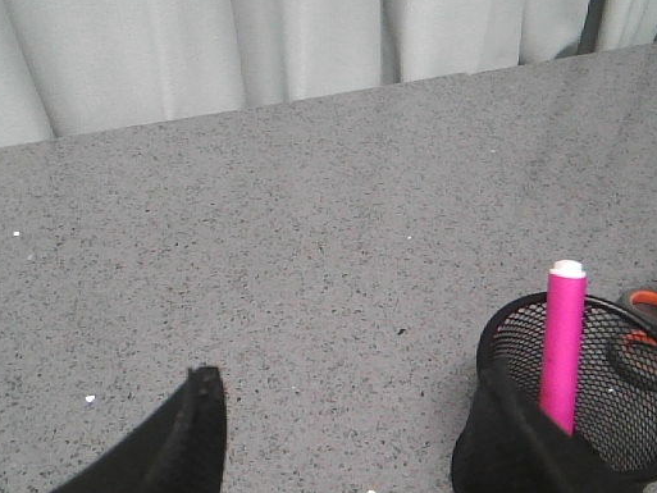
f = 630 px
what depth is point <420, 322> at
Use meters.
0.393 meters
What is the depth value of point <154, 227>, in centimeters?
44.5 centimeters
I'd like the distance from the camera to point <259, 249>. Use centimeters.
43.4 centimeters
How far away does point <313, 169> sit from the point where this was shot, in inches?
19.6 inches
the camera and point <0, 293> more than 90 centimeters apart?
No
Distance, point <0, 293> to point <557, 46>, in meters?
0.586 meters
